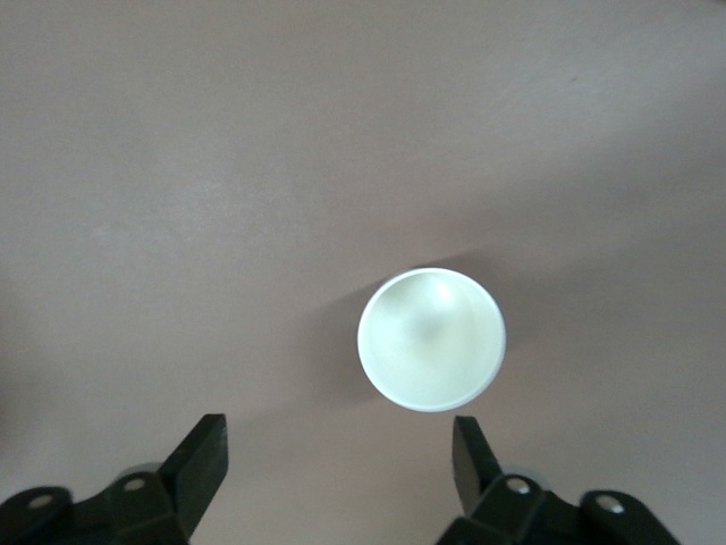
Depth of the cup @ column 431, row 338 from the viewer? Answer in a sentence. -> Seen from the camera, the cup @ column 431, row 338 lies at a depth of 0.315m.
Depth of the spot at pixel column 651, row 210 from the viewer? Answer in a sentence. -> Seen from the camera, the spot at pixel column 651, row 210 lies at a depth of 0.303m.
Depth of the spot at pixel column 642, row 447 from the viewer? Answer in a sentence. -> Seen from the camera, the spot at pixel column 642, row 447 lies at a depth of 0.328m.
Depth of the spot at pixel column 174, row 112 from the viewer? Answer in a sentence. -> Seen from the camera, the spot at pixel column 174, row 112 lies at a depth of 0.296m.
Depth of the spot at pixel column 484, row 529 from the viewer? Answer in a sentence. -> Seen from the camera, the spot at pixel column 484, row 529 lies at a depth of 0.085m.
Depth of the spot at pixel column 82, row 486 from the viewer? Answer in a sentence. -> Seen from the camera, the spot at pixel column 82, row 486 lies at a depth of 0.336m.
